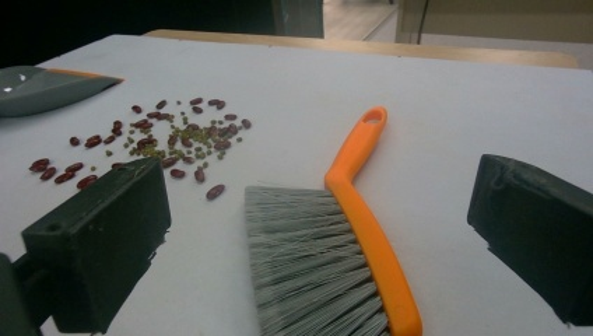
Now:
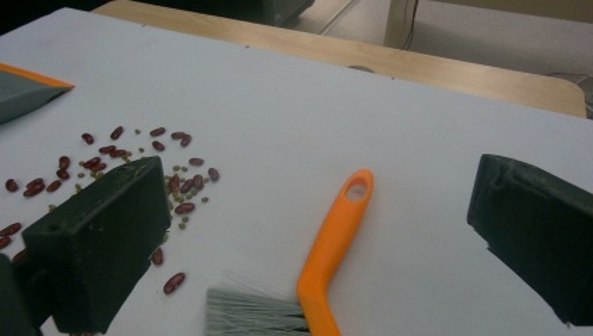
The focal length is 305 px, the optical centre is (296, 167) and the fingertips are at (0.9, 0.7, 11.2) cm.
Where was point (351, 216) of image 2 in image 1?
[370, 133]
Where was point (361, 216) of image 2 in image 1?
[379, 135]
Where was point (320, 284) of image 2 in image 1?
[347, 176]
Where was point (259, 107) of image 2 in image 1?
[282, 80]
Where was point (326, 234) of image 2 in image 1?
[349, 145]
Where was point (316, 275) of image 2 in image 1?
[342, 170]
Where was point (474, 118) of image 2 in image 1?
[476, 75]
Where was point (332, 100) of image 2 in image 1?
[345, 72]
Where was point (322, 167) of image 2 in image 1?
[341, 111]
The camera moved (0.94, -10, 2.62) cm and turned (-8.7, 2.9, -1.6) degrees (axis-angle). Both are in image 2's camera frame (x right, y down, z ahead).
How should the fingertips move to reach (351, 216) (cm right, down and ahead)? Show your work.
Same point in image 1: (370, 133)
Lens distortion: small
Corrected for the turn = (370, 133) rotated by (8.7, -2.9, 1.6) degrees = (357, 88)
Parallax in y = 88 − 216 = -128 px
Pixels from centre = 88 − 167 = -79 px
Depth = (focal length × move down − pixels from centre × move ahead) ÷ parallax = (305 × (-10) − (-79) × 2.62) ÷ (-128) = (-3050 − (-206.98)) ÷ (-128) = -2843.02 ÷ (-128) = 22.2 cm
Right of the camera = (x − centre x) × depth ÷ focal length = (351 − 296) × 22.2 ÷ 305 = 4.0 cm
Down from the camera = (y − centre y) × depth ÷ focal length = (216 − 167) × 22.2 ÷ 305 = 3.6 cm
Offset = (right, down, depth) − fingertips = (4.0, 3.6, 22.2) − (0.9, 0.7, 11.2) = (3.1, 2.9, 11.0) cm
Between the fingers? no
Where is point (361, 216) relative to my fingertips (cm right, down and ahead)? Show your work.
Same point in image 1: (379, 135)
Lens distortion: small
Corrected for the turn = (379, 135) rotated by (8.7, -2.9, 1.6) degrees = (366, 90)
Parallax in y = 90 − 216 = -126 px
Pixels from centre = 90 − 167 = -77 px
Depth = (focal length × move down − pixels from centre × move ahead) ÷ parallax = (305 × (-10) − (-77) × 2.62) ÷ (-126) = (-3050 − (-201.74)) ÷ (-126) = -2848.26 ÷ (-126) = 22.6 cm
Right of the camera = (x − centre x) × depth ÷ focal length = (361 − 296) × 22.6 ÷ 305 = 4.8 cm
Down from the camera = (y − centre y) × depth ÷ focal length = (216 − 167) × 22.6 ÷ 305 = 3.6 cm
Offset = (right, down, depth) − fingertips = (4.8, 3.6, 22.6) − (0.9, 0.7, 11.2) = (3.9, 2.9, 11.4) cm
Between the fingers? no
